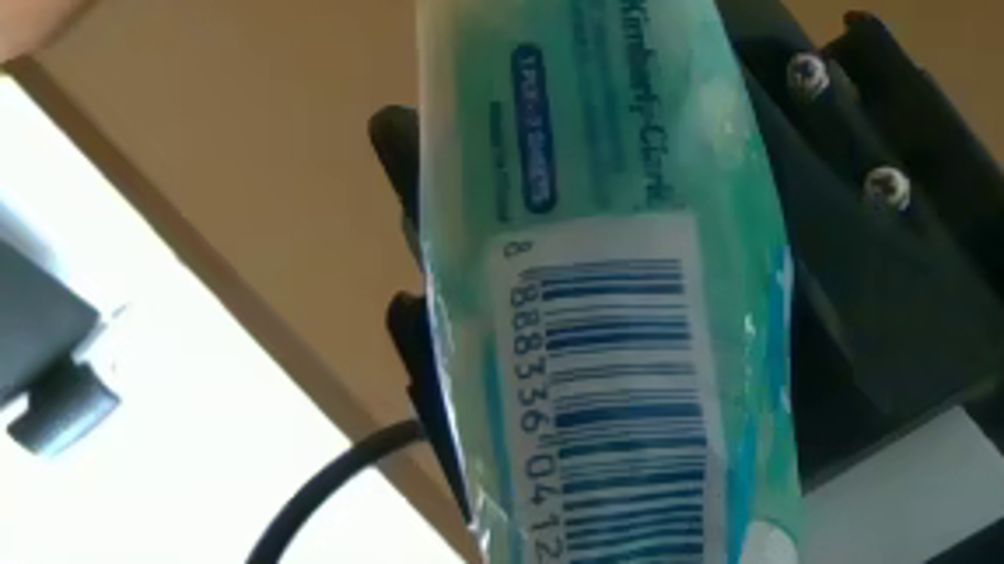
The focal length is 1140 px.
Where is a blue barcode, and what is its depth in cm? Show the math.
Position in the image: (624, 439)
Endpoints: (540, 451), (707, 432)
Size in pixels = sqrt((707 - 540)^2 + (451 - 432)^2) = 168 px
Real size: about 1.1 cm
Distance from the camera = focal length * real size / size in pixels = 1140 * 1.1 / 168 = 7.5 cm
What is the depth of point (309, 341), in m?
1.00
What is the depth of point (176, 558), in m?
2.74
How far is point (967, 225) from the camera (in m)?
0.19
